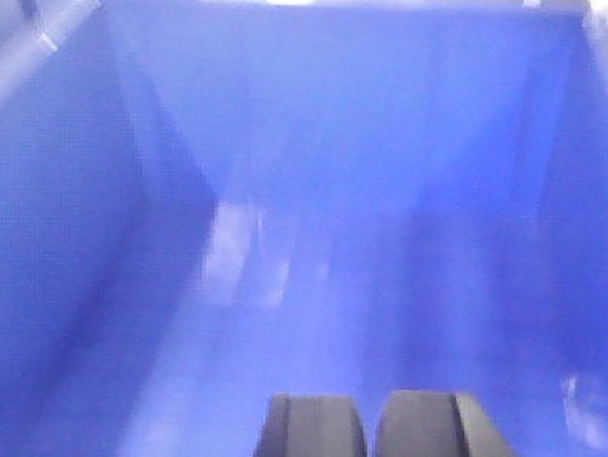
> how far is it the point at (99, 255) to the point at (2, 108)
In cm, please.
approximately 14.4cm
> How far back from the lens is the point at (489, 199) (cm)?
approximately 58.0cm
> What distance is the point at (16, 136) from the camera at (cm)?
approximately 43.4cm
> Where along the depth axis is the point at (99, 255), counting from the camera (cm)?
approximately 53.9cm
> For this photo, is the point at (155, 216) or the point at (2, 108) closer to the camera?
the point at (2, 108)
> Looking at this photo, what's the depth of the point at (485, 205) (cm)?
approximately 58.4cm
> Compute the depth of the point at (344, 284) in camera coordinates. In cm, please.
approximately 54.0cm
